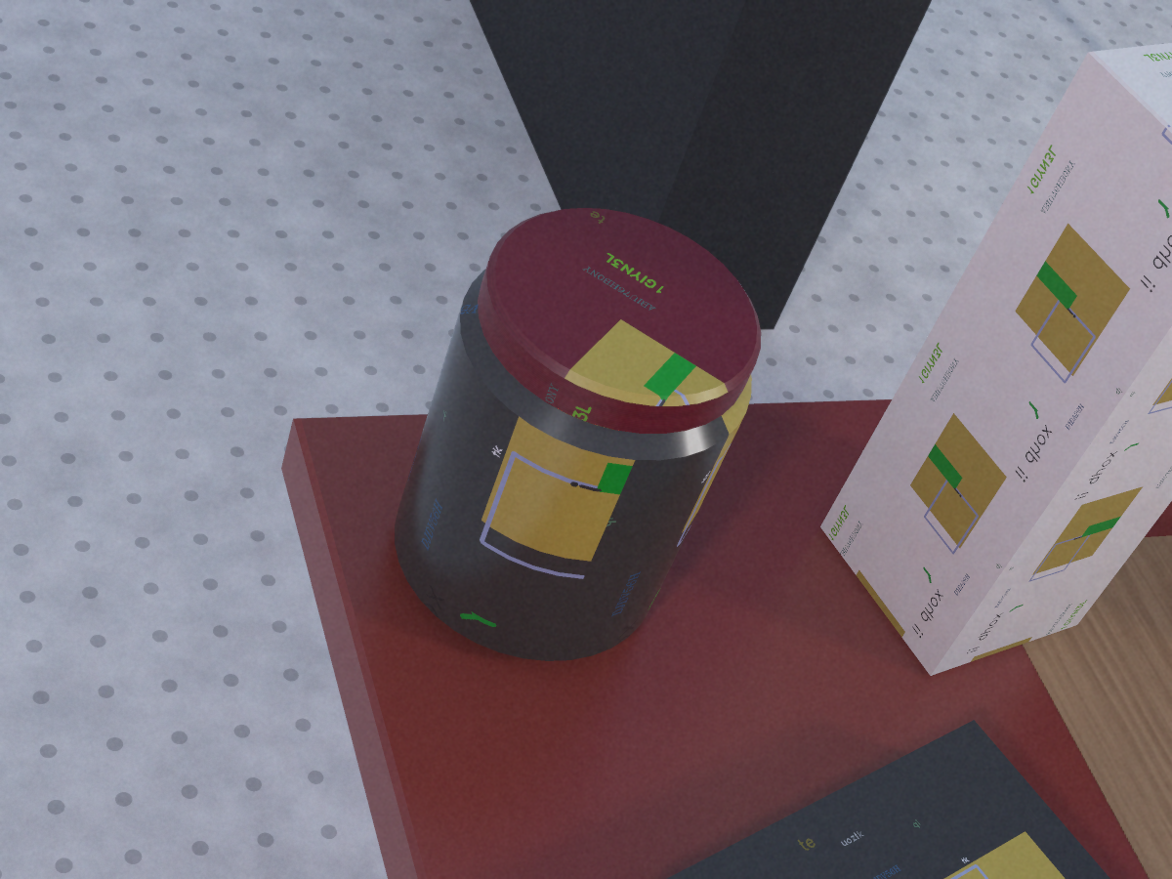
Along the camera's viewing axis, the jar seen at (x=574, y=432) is 49.4 centimetres out.
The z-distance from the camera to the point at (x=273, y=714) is 133.4 centimetres.
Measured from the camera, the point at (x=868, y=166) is 206.8 centimetres away.
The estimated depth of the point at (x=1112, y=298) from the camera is 51.2 centimetres.
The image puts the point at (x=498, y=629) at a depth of 55.2 centimetres.
